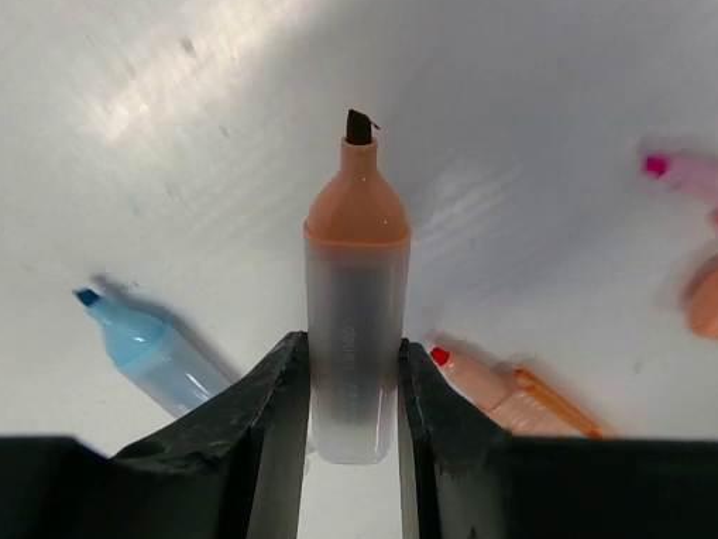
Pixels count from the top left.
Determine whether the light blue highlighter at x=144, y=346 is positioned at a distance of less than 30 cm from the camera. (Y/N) Y
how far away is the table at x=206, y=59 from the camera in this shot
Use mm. 143
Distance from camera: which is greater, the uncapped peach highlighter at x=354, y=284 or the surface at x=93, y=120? surface at x=93, y=120
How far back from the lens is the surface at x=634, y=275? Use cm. 17.6
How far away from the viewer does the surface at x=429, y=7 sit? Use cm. 13.7
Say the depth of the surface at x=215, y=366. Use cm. 19.3
